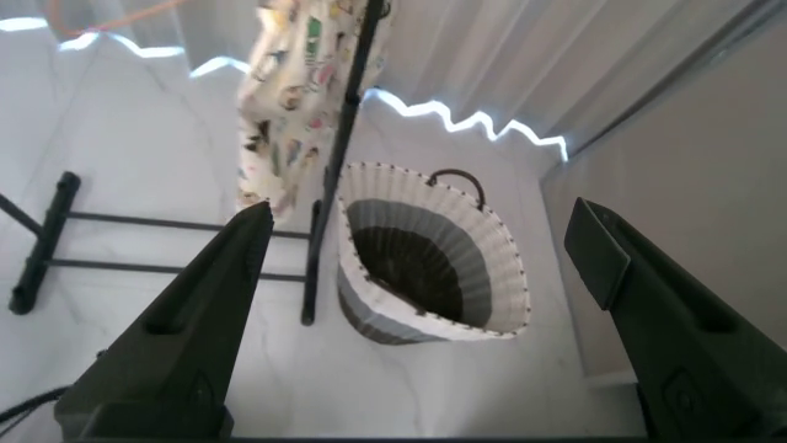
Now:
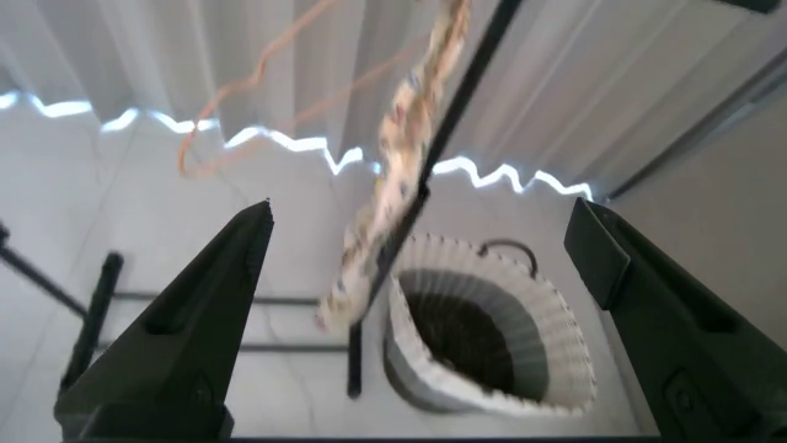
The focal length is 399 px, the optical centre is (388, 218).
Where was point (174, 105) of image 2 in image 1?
[135, 27]
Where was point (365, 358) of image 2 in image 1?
[321, 290]
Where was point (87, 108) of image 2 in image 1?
[43, 25]
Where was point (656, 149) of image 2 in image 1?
[629, 100]
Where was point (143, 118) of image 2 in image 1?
[104, 40]
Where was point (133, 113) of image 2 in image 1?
[93, 34]
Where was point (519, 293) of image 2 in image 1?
[468, 227]
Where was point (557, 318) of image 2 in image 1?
[502, 250]
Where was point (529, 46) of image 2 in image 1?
out of view
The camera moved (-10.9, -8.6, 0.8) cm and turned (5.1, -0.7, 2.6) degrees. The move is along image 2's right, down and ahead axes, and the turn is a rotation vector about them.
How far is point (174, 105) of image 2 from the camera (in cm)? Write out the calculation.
Same point in image 1: (135, 27)
Lens distortion: small
Corrected for the turn = (135, 27) rotated by (-5.1, 0.7, -2.6) degrees = (143, 81)
Disparity in x = 143 − 174 = -31 px
Pixels from centre = 143 − 388 = -245 px
Depth = (focal length × move right − pixels from centre × move ahead) ÷ disparity = (399 × (-10.9) − (-245) × 0.8) ÷ (-31) = (-4349.1 − (-196)) ÷ (-31) = -4153.1 ÷ (-31) = 134.0 cm
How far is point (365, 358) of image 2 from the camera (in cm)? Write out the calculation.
Same point in image 1: (321, 290)
Lens distortion: small
Corrected for the turn = (321, 290) rotated by (-5.1, 0.7, -2.6) degrees = (329, 330)
Disparity in x = 329 − 365 = -36 px
Pixels from centre = 329 − 388 = -59 px
Depth = (focal length × move right − pixels from centre × move ahead) ÷ disparity = (399 × (-10.9) − (-59) × 0.8) ÷ (-36) = (-4349.1 − (-47.2)) ÷ (-36) = -4301.9 ÷ (-36) = 119.5 cm
